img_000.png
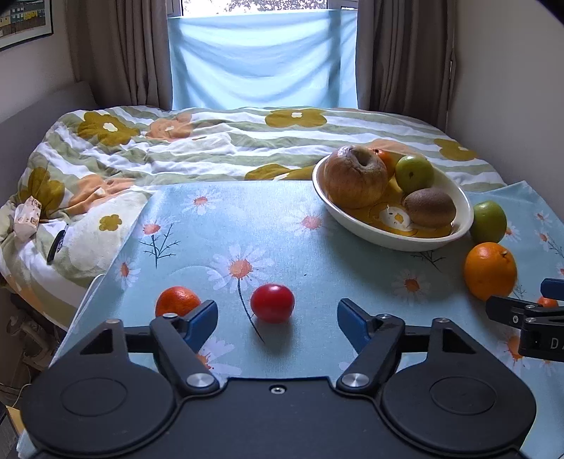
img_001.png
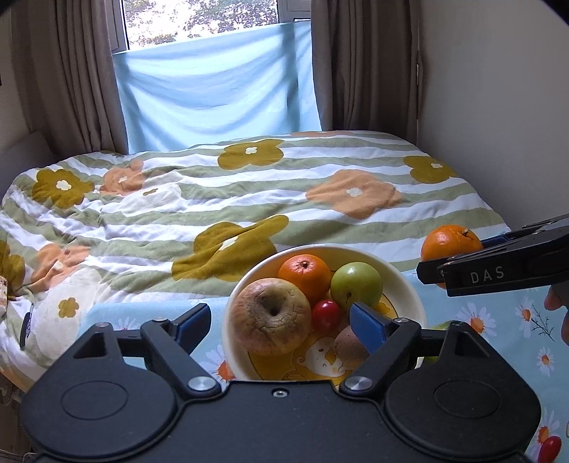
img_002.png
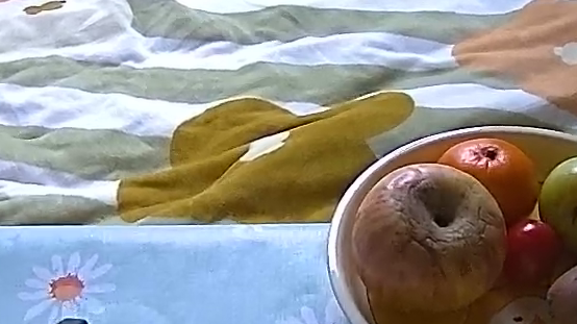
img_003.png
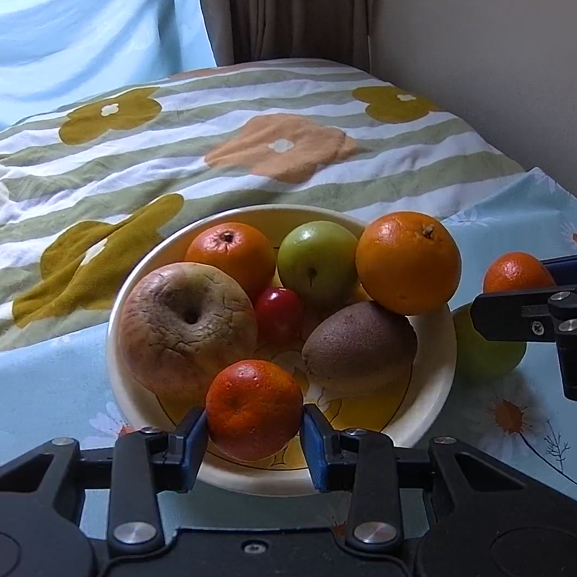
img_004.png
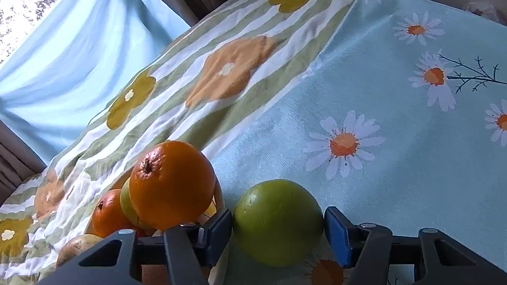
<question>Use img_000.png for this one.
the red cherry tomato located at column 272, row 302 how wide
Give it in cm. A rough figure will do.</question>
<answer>3 centimetres</answer>
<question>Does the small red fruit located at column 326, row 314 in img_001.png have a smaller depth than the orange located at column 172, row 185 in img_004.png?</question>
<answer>no</answer>
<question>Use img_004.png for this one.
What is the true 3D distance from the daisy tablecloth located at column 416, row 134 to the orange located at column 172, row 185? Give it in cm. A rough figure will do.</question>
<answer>17 centimetres</answer>
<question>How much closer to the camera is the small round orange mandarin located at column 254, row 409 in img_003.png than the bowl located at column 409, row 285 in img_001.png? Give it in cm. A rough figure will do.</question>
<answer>12 centimetres</answer>
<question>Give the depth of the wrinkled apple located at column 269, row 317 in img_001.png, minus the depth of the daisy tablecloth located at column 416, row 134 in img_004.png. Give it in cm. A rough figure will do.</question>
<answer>3 centimetres</answer>
